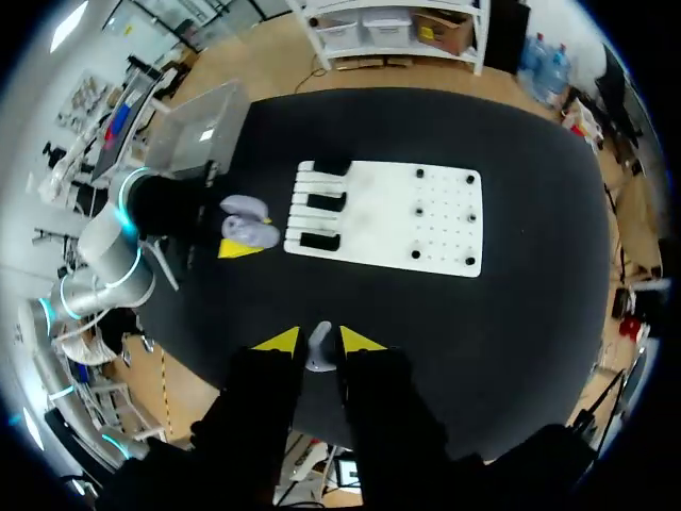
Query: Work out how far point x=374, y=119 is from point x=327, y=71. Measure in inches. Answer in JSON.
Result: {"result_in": 59.7}
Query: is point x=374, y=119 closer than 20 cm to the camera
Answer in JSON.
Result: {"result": false}
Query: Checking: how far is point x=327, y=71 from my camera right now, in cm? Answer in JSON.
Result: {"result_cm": 134.7}
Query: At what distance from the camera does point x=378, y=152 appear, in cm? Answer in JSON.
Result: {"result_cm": 33.5}
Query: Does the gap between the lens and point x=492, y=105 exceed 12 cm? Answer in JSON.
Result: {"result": true}
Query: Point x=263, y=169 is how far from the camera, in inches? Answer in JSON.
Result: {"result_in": 15.9}
